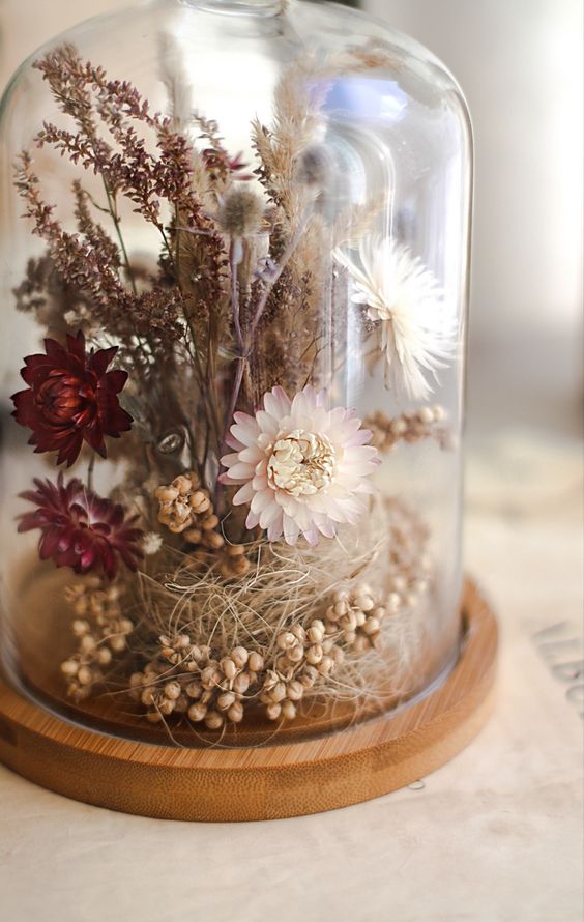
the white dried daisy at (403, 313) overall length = 4.1 centimeters
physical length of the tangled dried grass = 7.5 centimeters
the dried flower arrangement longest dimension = 16.3 centimeters
